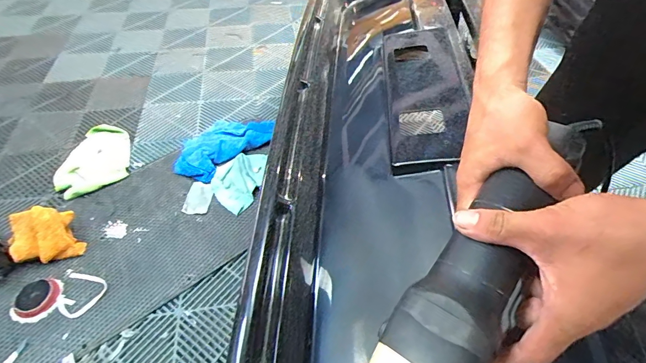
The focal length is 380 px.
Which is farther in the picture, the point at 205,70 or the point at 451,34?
the point at 205,70

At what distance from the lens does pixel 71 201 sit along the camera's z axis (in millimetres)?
1061

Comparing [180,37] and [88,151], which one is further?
[180,37]

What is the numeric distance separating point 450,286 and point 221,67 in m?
1.413

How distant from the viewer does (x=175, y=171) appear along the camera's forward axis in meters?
1.103

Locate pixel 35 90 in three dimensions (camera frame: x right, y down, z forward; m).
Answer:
(-1.260, -0.398, 1.663)

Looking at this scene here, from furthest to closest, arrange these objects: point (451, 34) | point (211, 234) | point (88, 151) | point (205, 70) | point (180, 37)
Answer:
point (180, 37) > point (205, 70) > point (88, 151) > point (211, 234) > point (451, 34)

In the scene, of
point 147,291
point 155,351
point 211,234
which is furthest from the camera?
point 211,234

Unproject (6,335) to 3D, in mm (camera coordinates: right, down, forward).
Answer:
(-666, 325, 799)

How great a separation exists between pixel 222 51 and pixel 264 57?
0.182 meters

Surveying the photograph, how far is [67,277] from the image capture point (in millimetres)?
895

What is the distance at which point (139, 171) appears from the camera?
1126mm

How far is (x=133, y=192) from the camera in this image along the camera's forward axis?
1.057 metres

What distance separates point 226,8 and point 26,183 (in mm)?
1080

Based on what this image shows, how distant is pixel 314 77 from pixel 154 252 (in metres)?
0.613

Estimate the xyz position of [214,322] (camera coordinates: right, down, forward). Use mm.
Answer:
(-235, 306, 823)

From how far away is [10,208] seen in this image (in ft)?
3.683

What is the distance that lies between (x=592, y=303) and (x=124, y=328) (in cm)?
86.1

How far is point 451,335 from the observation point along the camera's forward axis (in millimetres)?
230

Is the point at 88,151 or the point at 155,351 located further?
the point at 88,151

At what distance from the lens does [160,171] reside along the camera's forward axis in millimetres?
1128

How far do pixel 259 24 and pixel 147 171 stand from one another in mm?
889

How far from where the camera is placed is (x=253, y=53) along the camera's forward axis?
1529 mm
